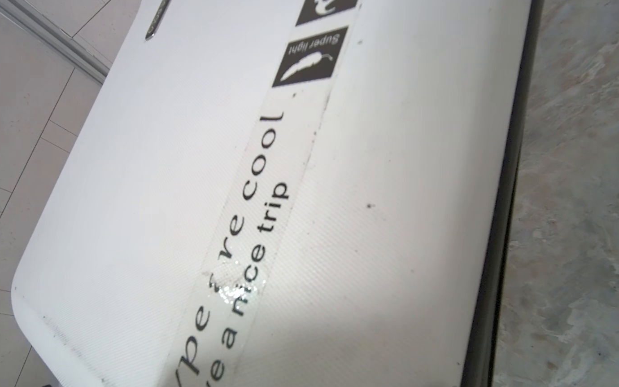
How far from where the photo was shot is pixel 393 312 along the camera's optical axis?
0.079m

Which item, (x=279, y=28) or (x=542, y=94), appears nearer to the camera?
(x=279, y=28)

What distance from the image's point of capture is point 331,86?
0.344 feet

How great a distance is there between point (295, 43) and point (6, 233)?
2.288 feet

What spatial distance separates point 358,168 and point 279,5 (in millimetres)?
90

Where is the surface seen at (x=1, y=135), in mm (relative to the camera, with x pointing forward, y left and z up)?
(532, 566, 100)

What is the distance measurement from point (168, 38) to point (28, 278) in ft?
0.584

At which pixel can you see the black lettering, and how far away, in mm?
(255, 255), 90 mm

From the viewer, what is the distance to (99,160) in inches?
7.62

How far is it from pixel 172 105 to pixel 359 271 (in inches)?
5.30

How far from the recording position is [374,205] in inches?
3.42

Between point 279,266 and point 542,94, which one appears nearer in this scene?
point 279,266

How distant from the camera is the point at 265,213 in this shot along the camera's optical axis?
95 mm

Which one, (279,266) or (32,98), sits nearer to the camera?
(279,266)

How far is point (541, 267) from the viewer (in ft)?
0.772

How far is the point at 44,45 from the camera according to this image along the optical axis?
597 mm

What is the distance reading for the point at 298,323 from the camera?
0.077 metres

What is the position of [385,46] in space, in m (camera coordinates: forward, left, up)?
(0.105, -0.023, 0.042)
